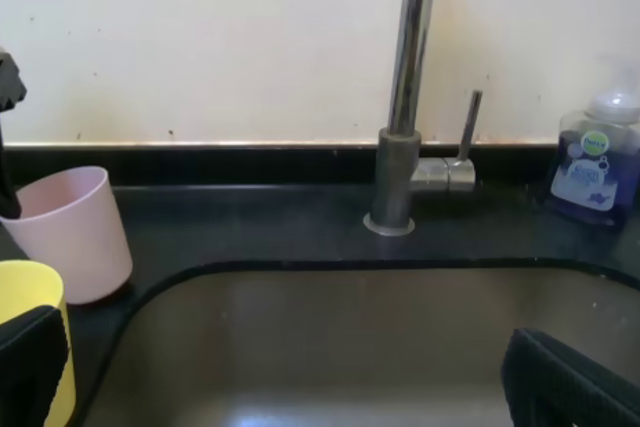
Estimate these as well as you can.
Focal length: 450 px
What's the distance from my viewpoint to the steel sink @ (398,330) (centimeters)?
41.6 cm

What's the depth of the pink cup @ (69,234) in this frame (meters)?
0.292 m

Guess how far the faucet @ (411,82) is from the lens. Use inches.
14.8 in

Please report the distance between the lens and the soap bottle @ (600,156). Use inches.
16.8 in

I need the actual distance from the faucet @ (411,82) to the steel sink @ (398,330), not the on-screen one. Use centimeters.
22.4 cm

